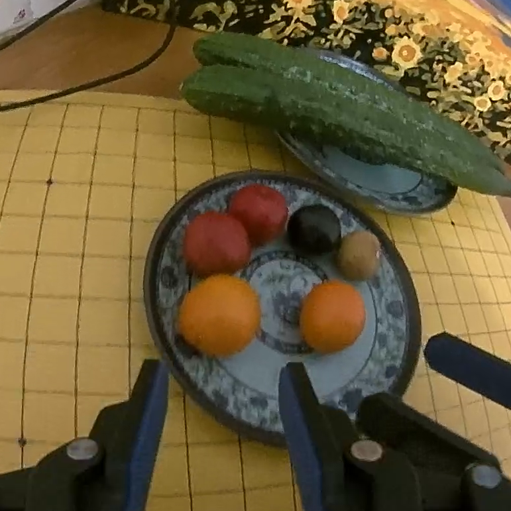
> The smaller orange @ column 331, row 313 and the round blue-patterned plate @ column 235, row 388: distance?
0.054 m
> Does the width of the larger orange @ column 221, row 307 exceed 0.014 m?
yes
